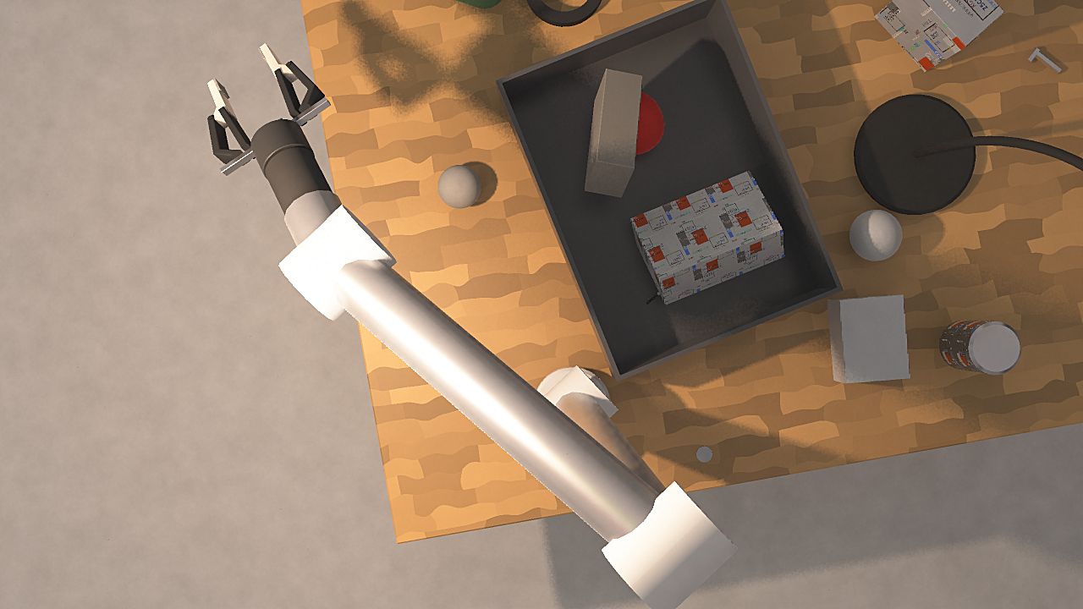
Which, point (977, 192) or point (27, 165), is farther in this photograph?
point (27, 165)

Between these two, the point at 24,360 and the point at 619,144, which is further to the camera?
the point at 24,360

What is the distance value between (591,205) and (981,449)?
1.030 meters

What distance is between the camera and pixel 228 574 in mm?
2255

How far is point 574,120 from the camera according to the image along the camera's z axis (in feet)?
5.404

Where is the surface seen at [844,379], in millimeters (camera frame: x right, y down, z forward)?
(387, 96, 1587)

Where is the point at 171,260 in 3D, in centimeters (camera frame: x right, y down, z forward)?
(-67.1, -8.1, 225.5)

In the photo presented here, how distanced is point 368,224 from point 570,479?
70.7cm

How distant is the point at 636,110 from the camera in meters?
1.483

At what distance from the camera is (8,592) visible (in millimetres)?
2255

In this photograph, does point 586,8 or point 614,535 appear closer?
point 614,535

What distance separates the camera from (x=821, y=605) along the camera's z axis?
7.399 ft

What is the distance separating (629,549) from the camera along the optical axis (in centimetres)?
100.2

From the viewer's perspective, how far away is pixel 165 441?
2.255m

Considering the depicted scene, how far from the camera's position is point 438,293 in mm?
1650

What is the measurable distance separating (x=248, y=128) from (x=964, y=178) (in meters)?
1.262

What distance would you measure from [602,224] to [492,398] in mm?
609
